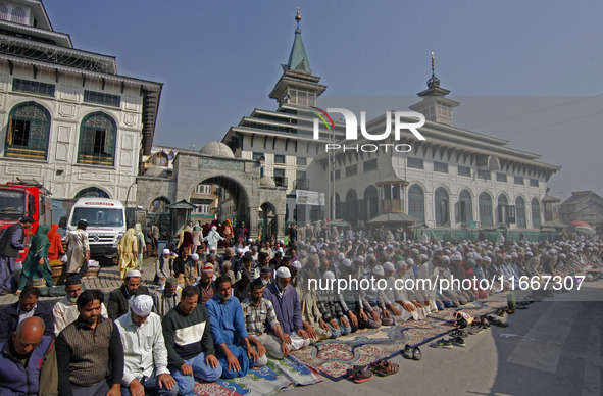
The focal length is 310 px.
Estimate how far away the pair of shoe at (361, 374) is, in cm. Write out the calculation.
Edges: (346, 374), (373, 374)
True span across the view ≈ 33.9 cm
Span in pixels = 373 − 346 = 27 px
Distance = focal length × true span / span in pixels = 310 × 33.9 / 27 = 389.2 cm
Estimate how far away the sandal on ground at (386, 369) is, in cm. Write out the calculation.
Edges: (370, 368), (399, 366)
True span across the view ≈ 37.8 cm
Span in pixels = √((399 − 370)² + (368 − 366)²) = 29 px
Distance = focal length × true span / span in pixels = 310 × 37.8 / 29 = 404.1 cm
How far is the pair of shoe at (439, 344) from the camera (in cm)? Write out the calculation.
Edges: (429, 344), (452, 346)
True span across the view ≈ 36.5 cm
Span in pixels = √((452 − 429)² + (346 − 344)²) = 23 px
Distance = focal length × true span / span in pixels = 310 × 36.5 / 23 = 492.0 cm
